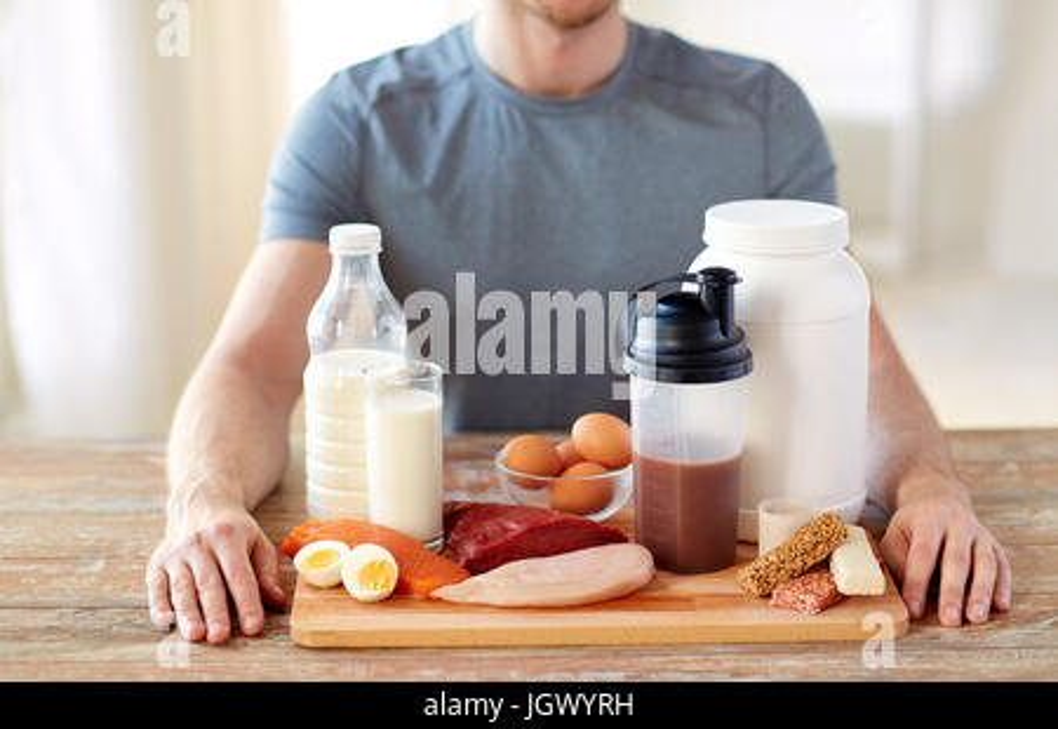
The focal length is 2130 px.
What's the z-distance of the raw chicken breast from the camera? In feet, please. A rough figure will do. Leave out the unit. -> 5
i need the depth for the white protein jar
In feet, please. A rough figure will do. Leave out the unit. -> 5
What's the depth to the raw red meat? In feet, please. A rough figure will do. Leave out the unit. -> 5
